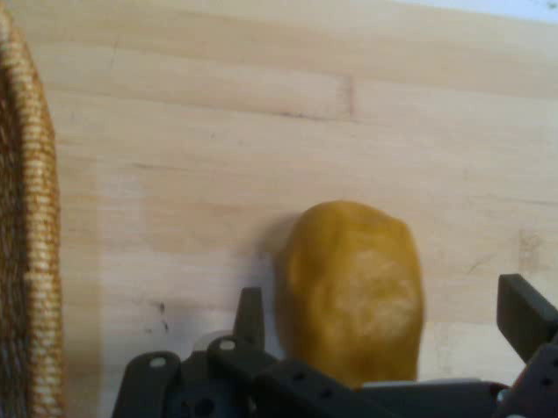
Find the depth of pixel (192, 55). Answer in cm. Answer: 25.9
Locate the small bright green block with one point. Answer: not in view
Pixel (520, 118) — depth? Answer in cm. Answer: 28.6
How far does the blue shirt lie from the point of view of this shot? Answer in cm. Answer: blue shirt not visible
Where in the image do you see the wicker basket, and how far from the camera (in cm)? Answer: (33, 262), 16.4 centimeters
Locate a yellow-brown potato with one point. Answer: (351, 289)
